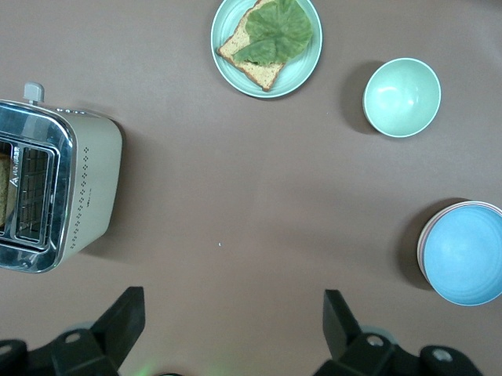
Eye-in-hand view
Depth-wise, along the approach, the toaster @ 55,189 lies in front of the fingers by 0.275 metres.
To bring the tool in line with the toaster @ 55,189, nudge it left.
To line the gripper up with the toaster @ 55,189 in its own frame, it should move 0.276 metres left and 0.041 metres up.
